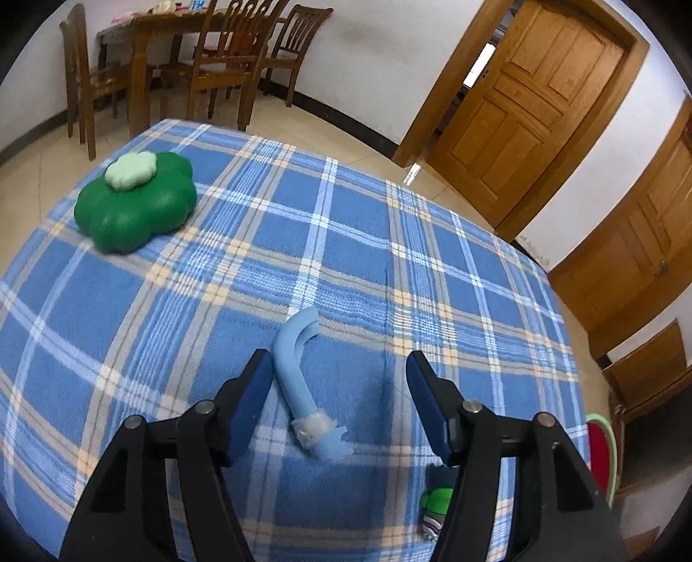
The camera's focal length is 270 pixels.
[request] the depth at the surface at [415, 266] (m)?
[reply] Approx. 0.206 meters
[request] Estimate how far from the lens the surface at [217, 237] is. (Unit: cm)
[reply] Approx. 15.5 centimeters
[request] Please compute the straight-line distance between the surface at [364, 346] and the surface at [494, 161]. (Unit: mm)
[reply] Approx. 1955 millimeters
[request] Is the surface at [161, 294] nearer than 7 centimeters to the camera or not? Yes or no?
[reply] No
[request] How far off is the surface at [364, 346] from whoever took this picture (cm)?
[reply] Approx. 14.8 centimeters
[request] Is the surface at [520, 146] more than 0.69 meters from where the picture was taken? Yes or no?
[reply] Yes
